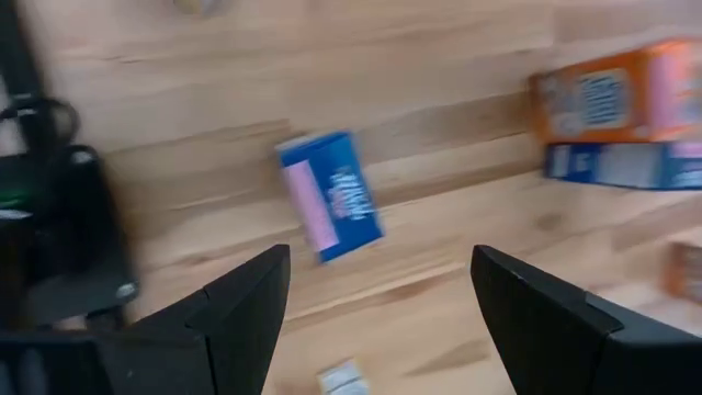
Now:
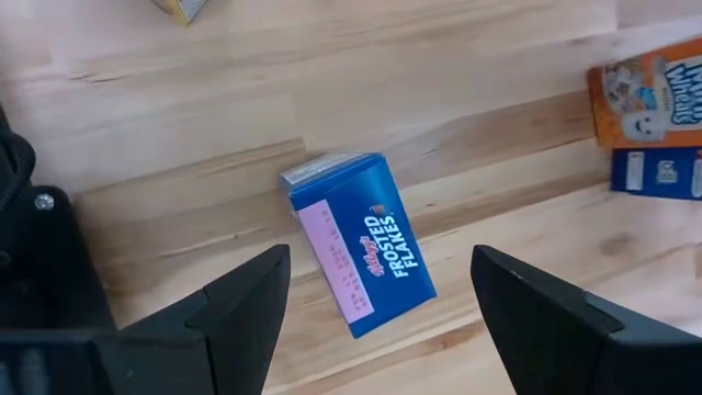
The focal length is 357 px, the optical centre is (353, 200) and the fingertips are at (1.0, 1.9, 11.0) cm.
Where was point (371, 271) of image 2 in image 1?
[338, 214]
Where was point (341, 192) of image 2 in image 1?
[319, 155]
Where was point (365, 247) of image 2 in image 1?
[334, 196]
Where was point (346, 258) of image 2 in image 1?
[320, 203]
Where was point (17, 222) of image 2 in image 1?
[57, 173]
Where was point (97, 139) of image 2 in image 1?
[124, 110]
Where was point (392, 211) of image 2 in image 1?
[356, 171]
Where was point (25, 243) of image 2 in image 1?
[62, 192]
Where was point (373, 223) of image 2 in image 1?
[340, 179]
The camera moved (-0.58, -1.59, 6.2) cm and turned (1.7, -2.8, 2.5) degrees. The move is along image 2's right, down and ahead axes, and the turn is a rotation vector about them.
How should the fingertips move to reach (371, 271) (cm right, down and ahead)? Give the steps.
In image 1: (338, 214)
Lens distortion: small
Corrected for the turn = (338, 214) rotated by (-1.7, 2.8, -2.5) degrees = (356, 225)
Shift in y = 225 - 271 = -46 px
Pixels from centre = 225 - 200 = 25 px
Depth = (focal length * move down - pixels from centre * move ahead) / shift = (357 * (-1.59) - 25 * 6.2) / (-46) = (-567.63 - 155) / (-46) = -722.63 / (-46) = 15.7 cm
Right of the camera = (x - centre x) * depth / focal length = (371 - 353) * 15.7 / 357 = 0.8 cm
Down from the camera = (y - centre y) * depth / focal length = (271 - 200) * 15.7 / 357 = 3.1 cm
Offset = (right, down, depth) - fingertips = (0.8, 3.1, 15.7) - (1.0, 1.9, 11.0) = (-0.2, 1.2, 4.7) cm
If I closed now, would that point be between the fingertips? no
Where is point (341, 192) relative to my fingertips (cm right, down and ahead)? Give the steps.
In image 1: (319, 155)
Lens distortion: small
Corrected for the turn = (319, 155) rotated by (-1.7, 2.8, -2.5) degrees = (335, 167)
Shift in y = 167 - 192 = -25 px
Pixels from centre = 167 - 200 = -33 px
Depth = (focal length * move down - pixels from centre * move ahead) / shift = (357 * (-1.59) - (-33) * 6.2) / (-25) = (-567.63 - (-204.6)) / (-25) = -363.03 / (-25) = 14.5 cm
Right of the camera = (x - centre x) * depth / focal length = (341 - 353) * 14.5 / 357 = -0.5 cm
Down from the camera = (y - centre y) * depth / focal length = (192 - 200) * 14.5 / 357 = -0.3 cm
Offset = (right, down, depth) - fingertips = (-0.5, -0.3, 14.5) - (1.0, 1.9, 11.0) = (-1.5, -2.2, 3.5) cm
If I closed now, would that point be between the fingertips? no
